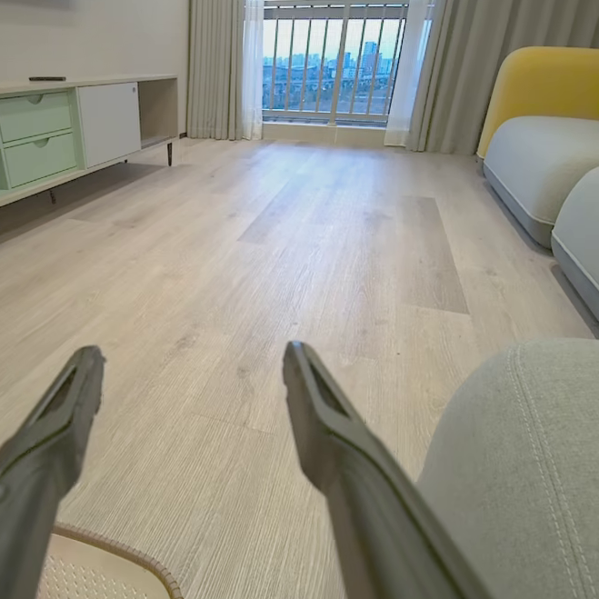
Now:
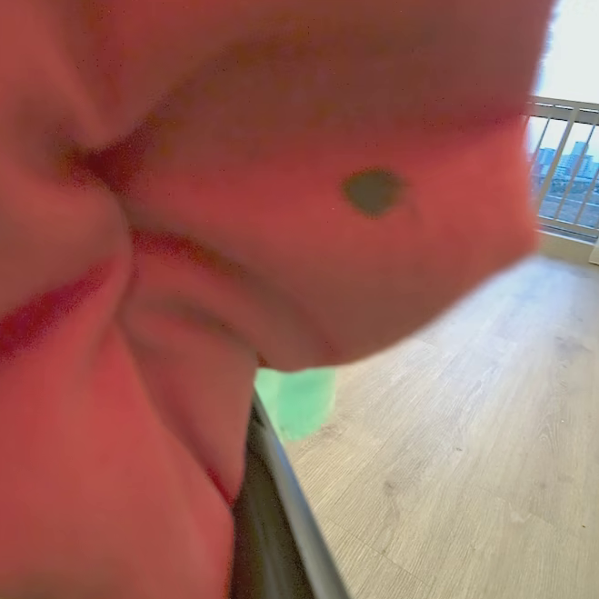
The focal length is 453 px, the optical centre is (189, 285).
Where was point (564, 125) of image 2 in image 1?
[341, 24]
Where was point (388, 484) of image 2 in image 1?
[241, 368]
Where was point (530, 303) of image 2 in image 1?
[342, 189]
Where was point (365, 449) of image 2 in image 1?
[219, 347]
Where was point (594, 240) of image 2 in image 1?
[384, 125]
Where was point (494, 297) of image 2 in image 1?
[312, 191]
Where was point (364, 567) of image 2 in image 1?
[230, 443]
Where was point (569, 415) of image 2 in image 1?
[379, 271]
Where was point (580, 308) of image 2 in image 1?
[381, 184]
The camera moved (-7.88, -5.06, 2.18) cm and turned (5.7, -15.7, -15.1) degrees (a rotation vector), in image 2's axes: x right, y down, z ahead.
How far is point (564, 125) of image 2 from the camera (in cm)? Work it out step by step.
Match in image 1: (341, 24)
Lens distortion: too large to triangulate
Depth by eye ≈ 284.7 cm
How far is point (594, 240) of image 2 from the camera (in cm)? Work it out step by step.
Match in image 1: (384, 125)
Lens distortion: too large to triangulate
Depth by eye ≈ 281.5 cm
